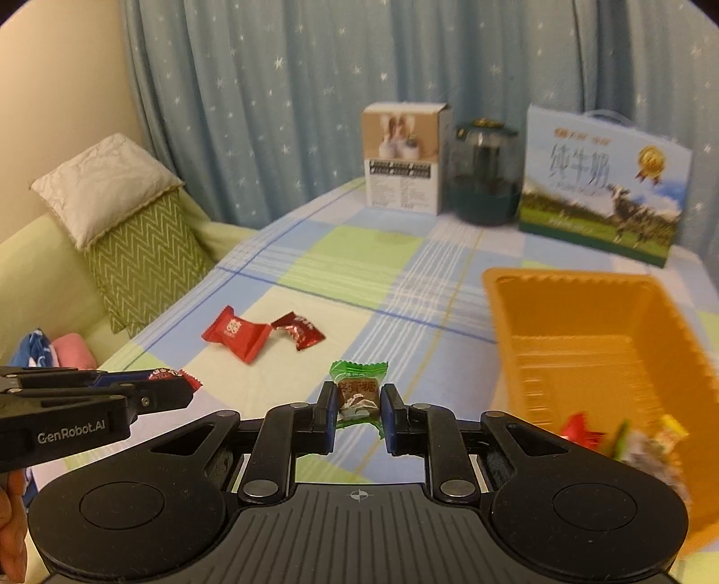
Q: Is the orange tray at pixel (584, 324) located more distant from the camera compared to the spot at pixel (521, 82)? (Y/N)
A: N
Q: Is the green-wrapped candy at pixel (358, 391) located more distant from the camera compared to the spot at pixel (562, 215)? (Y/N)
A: N
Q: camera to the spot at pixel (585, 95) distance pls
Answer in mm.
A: Approx. 403 mm
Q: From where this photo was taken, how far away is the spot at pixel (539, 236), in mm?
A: Approx. 474 mm
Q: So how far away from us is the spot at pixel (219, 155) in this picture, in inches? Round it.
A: Approx. 39 in
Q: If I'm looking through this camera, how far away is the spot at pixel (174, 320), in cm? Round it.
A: Approx. 40 cm
